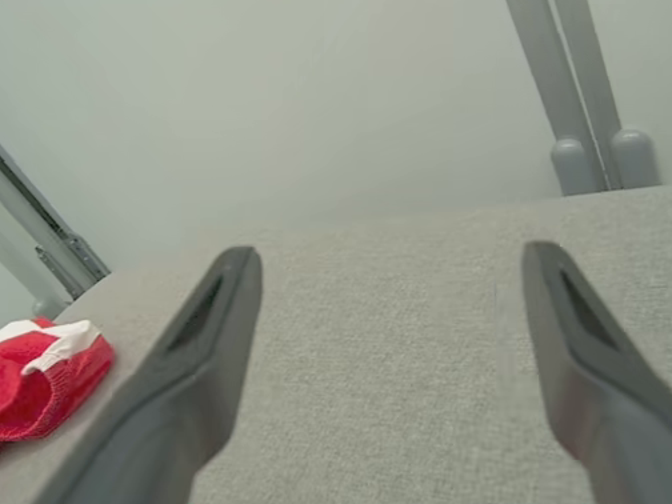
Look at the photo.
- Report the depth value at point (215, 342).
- approximately 9 centimeters
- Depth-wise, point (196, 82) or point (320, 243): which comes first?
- point (320, 243)
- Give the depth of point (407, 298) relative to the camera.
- approximately 42 centimeters
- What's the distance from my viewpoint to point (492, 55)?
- approximately 70 centimeters
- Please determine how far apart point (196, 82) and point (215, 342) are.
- approximately 89 centimeters
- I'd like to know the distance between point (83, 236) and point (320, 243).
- approximately 96 centimeters
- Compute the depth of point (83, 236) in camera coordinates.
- approximately 136 centimeters
